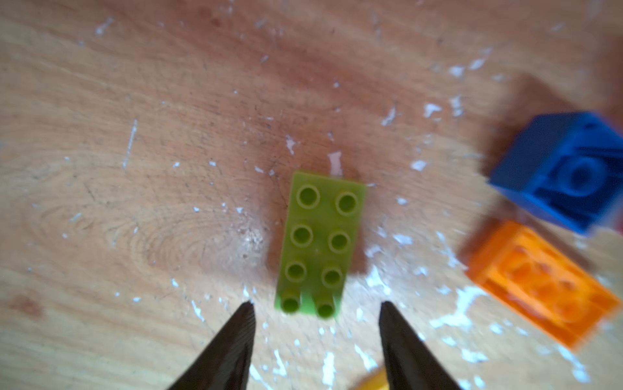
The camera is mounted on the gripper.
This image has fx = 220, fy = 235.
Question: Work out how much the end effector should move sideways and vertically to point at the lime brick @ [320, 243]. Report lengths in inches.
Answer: 0 right / 1 up

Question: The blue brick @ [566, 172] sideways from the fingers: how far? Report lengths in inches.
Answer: 4 right

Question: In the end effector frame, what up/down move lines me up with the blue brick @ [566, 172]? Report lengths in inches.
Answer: 2 up

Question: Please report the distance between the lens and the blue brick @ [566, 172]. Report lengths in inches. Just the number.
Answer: 3

